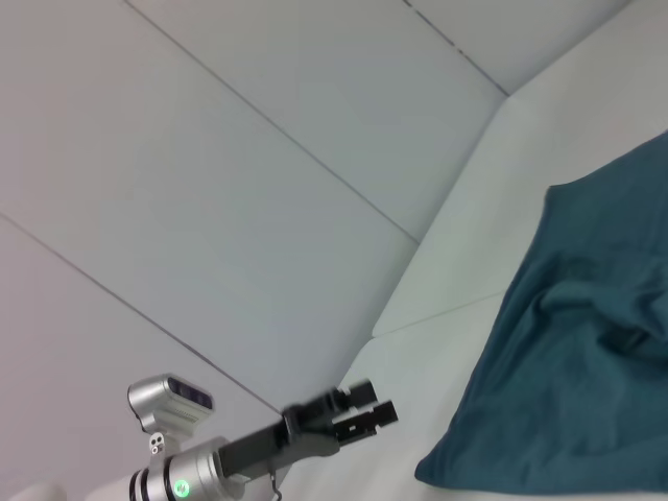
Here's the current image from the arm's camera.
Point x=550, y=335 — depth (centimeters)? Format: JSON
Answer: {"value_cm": 56.1}
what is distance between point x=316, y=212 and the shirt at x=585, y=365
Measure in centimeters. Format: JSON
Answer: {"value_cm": 64.5}
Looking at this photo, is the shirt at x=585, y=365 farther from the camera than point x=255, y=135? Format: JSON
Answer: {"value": false}
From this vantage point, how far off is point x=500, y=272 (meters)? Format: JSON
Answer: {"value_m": 0.748}
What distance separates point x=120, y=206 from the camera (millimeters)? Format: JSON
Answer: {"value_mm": 957}
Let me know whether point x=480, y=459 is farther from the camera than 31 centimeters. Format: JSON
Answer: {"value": true}
